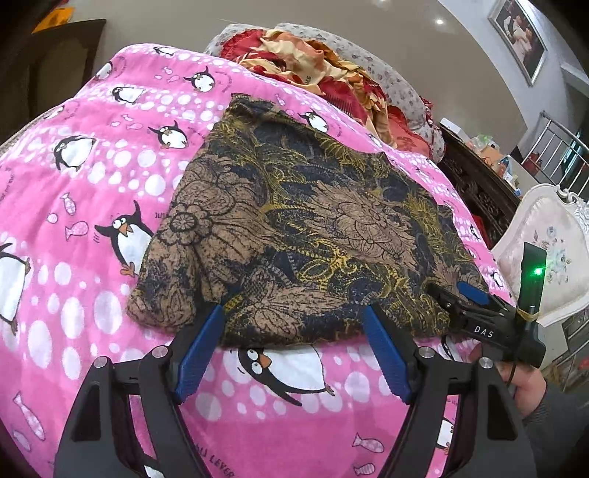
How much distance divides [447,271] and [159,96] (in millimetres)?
458

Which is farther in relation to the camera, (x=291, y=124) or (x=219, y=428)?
(x=291, y=124)

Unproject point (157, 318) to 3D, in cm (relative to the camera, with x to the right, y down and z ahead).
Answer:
(-6.8, 3.5, 9.3)

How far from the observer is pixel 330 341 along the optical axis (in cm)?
13.1

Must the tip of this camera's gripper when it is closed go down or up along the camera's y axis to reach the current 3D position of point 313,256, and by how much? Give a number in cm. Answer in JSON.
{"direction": "up", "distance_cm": 2.8}

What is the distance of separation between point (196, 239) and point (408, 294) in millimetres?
159

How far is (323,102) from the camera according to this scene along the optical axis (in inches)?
17.17

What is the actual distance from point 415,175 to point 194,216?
0.47 meters

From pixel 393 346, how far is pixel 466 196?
140.3 centimetres

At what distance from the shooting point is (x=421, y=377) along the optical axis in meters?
0.06

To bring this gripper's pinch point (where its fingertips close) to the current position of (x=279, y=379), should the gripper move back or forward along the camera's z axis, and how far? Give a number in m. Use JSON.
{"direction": "back", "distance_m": 0.022}

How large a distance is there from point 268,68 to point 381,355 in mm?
596

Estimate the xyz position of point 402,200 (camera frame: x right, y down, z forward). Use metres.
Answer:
(0.165, -0.071, 0.312)

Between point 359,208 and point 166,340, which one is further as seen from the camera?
point 359,208

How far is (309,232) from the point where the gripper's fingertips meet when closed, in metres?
0.07

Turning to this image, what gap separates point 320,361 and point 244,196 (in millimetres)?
122

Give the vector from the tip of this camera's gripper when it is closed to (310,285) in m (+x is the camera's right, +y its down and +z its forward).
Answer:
(0.009, -0.012, 0.003)

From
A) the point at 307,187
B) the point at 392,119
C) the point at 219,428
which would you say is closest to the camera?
the point at 219,428

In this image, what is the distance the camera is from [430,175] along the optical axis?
548mm

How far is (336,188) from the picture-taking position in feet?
0.79

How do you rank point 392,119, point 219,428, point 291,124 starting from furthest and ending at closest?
point 392,119 → point 291,124 → point 219,428

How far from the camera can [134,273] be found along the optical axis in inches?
4.19

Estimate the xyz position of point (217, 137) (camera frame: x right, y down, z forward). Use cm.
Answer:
(-7.5, -10.5, 19.0)

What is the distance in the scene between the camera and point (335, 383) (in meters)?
0.12

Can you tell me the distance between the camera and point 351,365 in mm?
130

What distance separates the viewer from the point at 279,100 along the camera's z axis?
11.63 inches

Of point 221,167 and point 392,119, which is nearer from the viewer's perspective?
point 221,167
